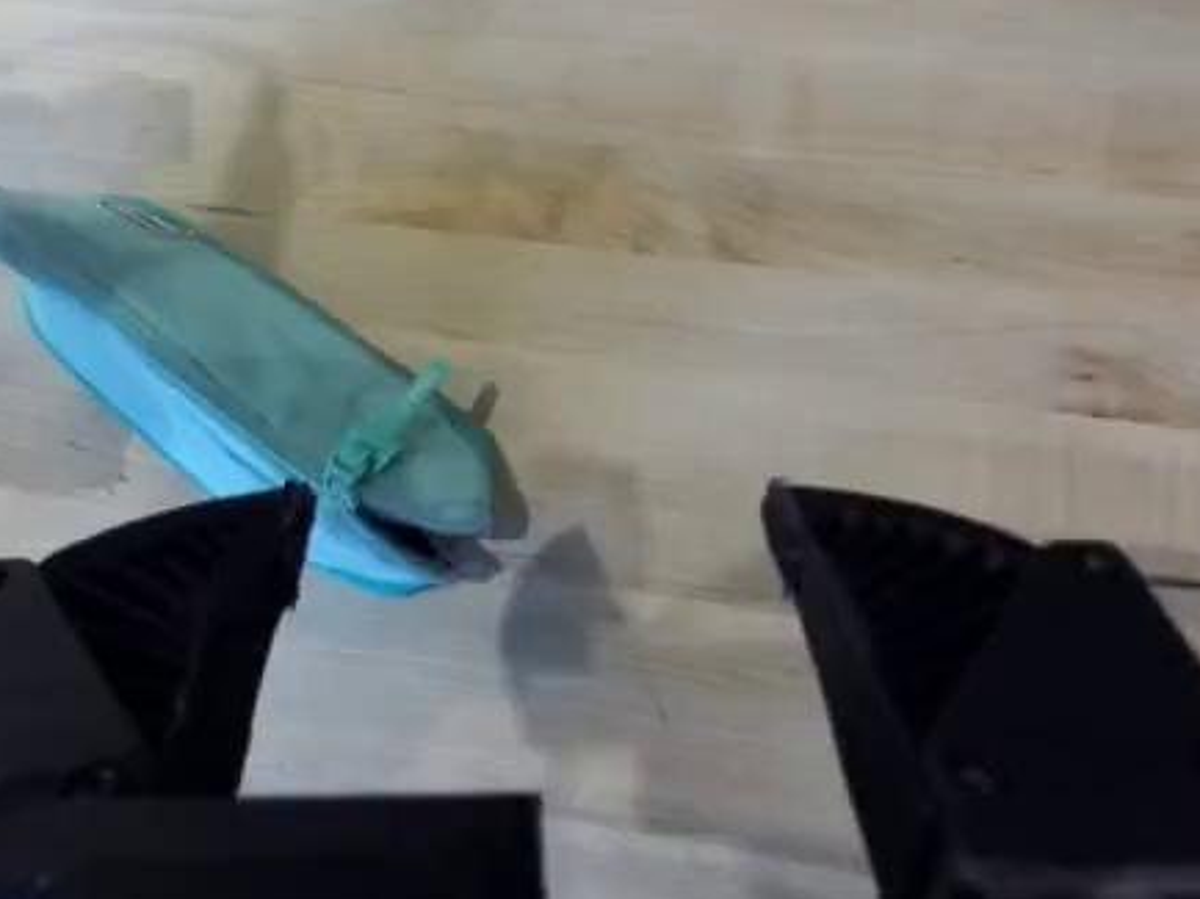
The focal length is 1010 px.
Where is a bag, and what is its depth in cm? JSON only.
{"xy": [230, 383], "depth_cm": 33.6}
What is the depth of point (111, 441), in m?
0.442
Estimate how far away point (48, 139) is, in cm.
47.4
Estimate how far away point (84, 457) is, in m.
0.442
